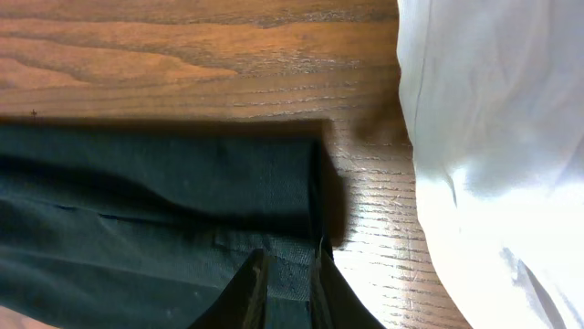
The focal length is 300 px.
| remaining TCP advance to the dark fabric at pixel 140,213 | 2.9 inches |
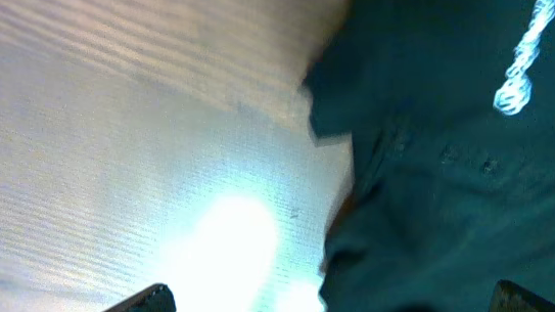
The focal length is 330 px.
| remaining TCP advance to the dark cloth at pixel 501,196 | 6.8 inches |
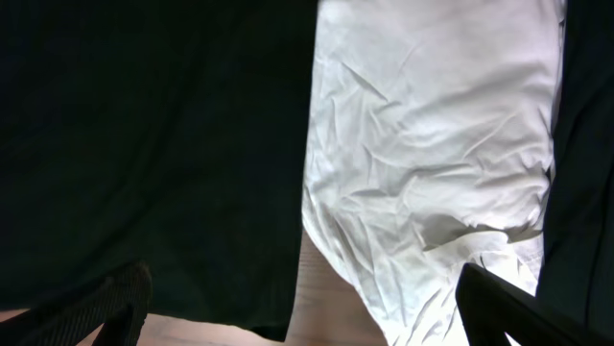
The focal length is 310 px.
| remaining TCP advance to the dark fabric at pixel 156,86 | 8.4 inches |
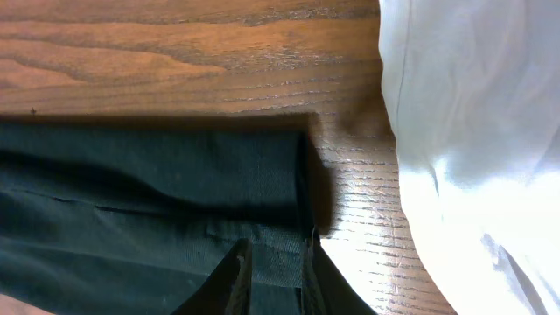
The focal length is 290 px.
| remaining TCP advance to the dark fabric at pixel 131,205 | 3.0 inches |
